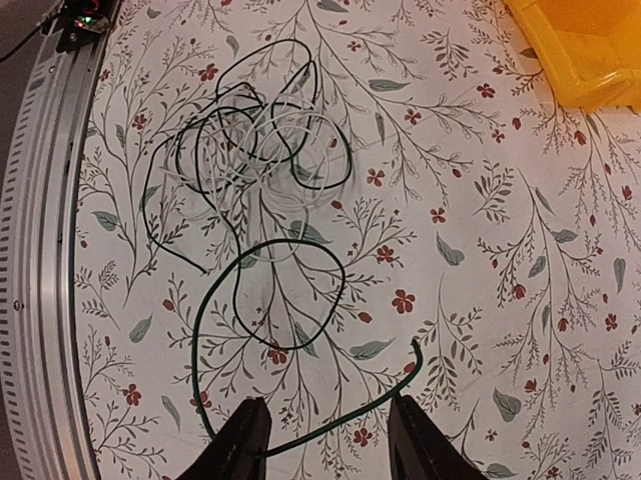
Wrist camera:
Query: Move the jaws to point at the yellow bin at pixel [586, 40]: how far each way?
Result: right: 30.7 cm, up: 18.1 cm
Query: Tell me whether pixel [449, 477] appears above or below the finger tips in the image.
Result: below
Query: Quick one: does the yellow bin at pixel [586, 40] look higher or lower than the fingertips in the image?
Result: higher
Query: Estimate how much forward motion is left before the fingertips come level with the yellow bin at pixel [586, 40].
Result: 27.5 cm
